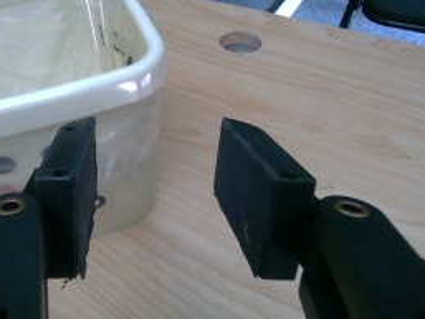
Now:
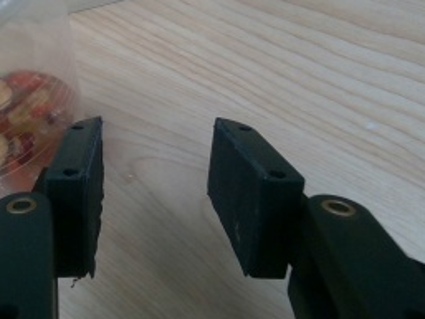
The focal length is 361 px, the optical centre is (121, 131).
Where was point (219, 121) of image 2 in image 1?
on the gripper
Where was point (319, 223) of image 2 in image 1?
on the gripper
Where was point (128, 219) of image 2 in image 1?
out of view
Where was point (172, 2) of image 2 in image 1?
[104, 247]
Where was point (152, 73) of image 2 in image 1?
[84, 312]
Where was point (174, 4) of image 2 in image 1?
[104, 249]
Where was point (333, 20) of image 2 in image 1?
[207, 269]
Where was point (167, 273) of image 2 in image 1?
out of view
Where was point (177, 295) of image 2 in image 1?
out of view
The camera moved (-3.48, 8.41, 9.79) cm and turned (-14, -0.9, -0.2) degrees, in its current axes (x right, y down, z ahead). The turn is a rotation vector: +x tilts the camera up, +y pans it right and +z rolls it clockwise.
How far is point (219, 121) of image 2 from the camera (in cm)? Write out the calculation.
In image 1: it moves with the camera, so can't triangulate
Estimated depth ≈ 9.7 cm
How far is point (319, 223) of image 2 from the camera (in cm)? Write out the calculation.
In image 1: it moves with the camera, so can't triangulate
Estimated depth ≈ 6.3 cm
